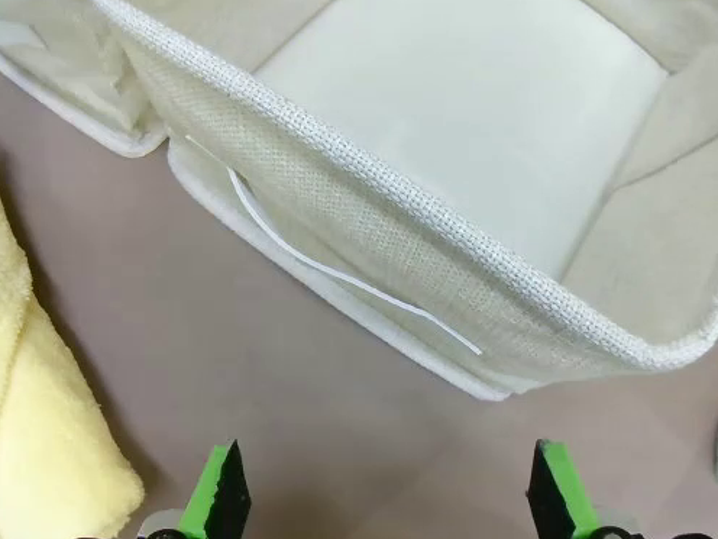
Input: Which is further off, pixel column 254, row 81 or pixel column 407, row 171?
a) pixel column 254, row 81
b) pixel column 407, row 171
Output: b
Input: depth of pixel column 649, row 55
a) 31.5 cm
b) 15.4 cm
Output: a
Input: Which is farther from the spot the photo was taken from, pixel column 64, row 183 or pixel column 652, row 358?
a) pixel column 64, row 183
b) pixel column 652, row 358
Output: a
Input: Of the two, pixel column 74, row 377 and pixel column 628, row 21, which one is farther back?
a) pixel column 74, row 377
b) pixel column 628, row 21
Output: b
